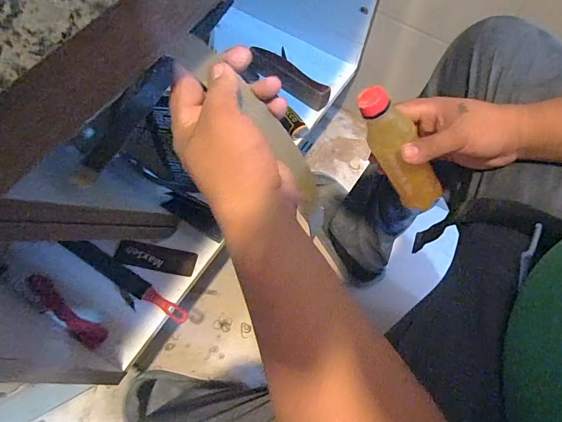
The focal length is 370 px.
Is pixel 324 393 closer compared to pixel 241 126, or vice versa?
pixel 324 393

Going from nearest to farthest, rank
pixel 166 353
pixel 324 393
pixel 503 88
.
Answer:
pixel 324 393, pixel 503 88, pixel 166 353

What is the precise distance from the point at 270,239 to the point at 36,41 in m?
0.149

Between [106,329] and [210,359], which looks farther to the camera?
[210,359]

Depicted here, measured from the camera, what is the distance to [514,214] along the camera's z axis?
355mm

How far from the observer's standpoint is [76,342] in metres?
0.543

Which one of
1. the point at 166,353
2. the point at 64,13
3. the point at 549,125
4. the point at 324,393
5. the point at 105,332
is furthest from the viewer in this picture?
the point at 166,353

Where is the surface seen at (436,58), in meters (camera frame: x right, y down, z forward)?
(0.313, -0.305, 0.749)

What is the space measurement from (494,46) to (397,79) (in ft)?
1.281

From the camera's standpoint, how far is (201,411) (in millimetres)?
259

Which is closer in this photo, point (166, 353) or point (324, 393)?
point (324, 393)

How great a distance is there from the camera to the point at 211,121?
239mm

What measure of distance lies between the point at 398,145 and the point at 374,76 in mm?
503

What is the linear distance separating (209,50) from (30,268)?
0.491 metres

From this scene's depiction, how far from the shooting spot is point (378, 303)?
0.761 metres

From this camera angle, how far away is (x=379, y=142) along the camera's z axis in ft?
1.286

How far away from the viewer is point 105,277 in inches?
23.80

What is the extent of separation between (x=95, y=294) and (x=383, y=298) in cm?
53.7

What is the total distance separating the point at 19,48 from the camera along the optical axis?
0.490 feet

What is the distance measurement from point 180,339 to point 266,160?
598 millimetres

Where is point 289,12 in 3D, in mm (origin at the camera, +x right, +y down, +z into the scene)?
(20, -434, 815)

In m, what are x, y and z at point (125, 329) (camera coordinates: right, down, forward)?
(-0.237, 0.181, 0.569)

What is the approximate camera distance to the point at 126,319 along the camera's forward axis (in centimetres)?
57.6
